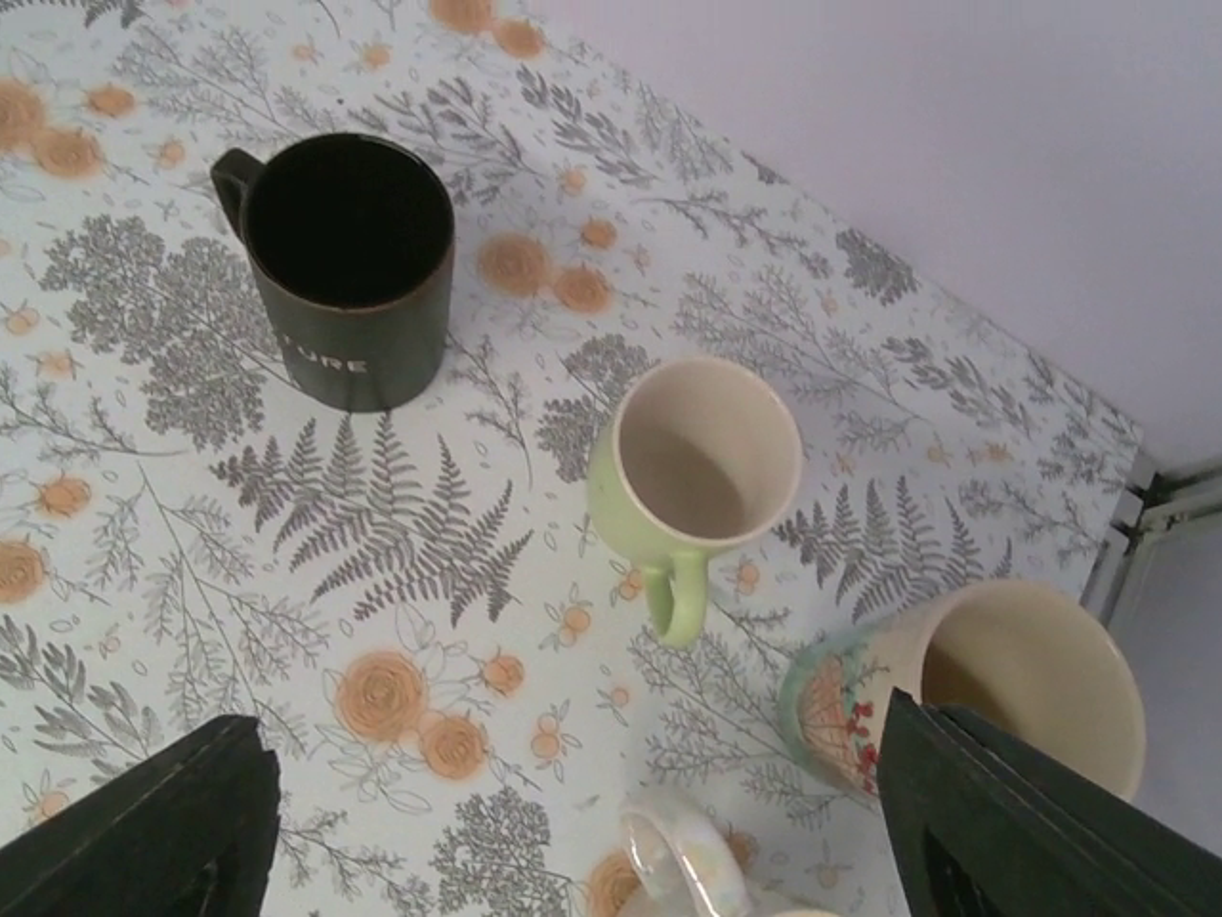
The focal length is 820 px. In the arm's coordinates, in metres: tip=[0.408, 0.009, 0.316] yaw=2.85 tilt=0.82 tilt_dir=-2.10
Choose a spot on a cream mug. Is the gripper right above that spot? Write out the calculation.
Cream mug: pixel (1001, 648)
Spot straight below the gripper: (442, 757)
Error right in the picture ≈ 0.219 m
Error up in the picture ≈ 0.043 m
Picture right, in the arm's axes = (cos(yaw), sin(yaw)) = (cos(2.85), sin(2.85)) = (-0.958, 0.287)
Picture up, in the arm's axes = (-sin(yaw), cos(yaw)) = (-0.287, -0.958)
Move = error right * picture right + error up * picture up = 0.219 * (-0.958, 0.287) + 0.043 * (-0.287, -0.958) = (-0.222, 0.022) m
New position = tip + move = (0.408, 0.009) + (-0.222, 0.022) = (0.186, 0.031) m
Distance to move = sqrt((-0.222)^2 + 0.022^2) = 0.223 m
Lined up (within 0.02 m)? 0.223 >= 0.02, so no
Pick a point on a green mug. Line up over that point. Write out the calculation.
Green mug: pixel (697, 449)
Spot straight below the gripper: (442, 757)
Error right in the picture ≈ 0.110 m
Error up in the picture ≈ 0.141 m
Picture right, in the arm's axes = (cos(yaw), sin(yaw)) = (cos(2.85), sin(2.85)) = (-0.958, 0.287)
Picture up, in the arm's axes = (-sin(yaw), cos(yaw)) = (-0.287, -0.958)
Move = error right * picture right + error up * picture up = 0.110 * (-0.958, 0.287) + 0.141 * (-0.287, -0.958) = (-0.146, -0.104) m
New position = tip + move = (0.408, 0.009) + (-0.146, -0.104) = (0.262, -0.095) m
Distance to move = sqrt((-0.146)^2 + (-0.104)^2) = 0.179 m
Lined up to begin with (within 0.02 m)? 0.179 >= 0.02, so no
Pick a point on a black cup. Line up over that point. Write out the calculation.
Black cup: pixel (337, 211)
Spot straight below the gripper: (442, 757)
Error right in the picture ≈ -0.066 m
Error up in the picture ≈ 0.230 m
Picture right, in the arm's axes = (cos(yaw), sin(yaw)) = (cos(2.85), sin(2.85)) = (-0.958, 0.287)
Picture up, in the arm's axes = (-sin(yaw), cos(yaw)) = (-0.287, -0.958)
Move = error right * picture right + error up * picture up = -0.066 * (-0.958, 0.287) + 0.230 * (-0.287, -0.958) = (-0.003, -0.239) m
New position = tip + move = (0.408, 0.009) + (-0.003, -0.239) = (0.405, -0.230) m
Distance to move = sqrt((-0.003)^2 + (-0.239)^2) = 0.239 m
Lined up to begin with (within 0.02 m)? 0.239 >= 0.02, so no
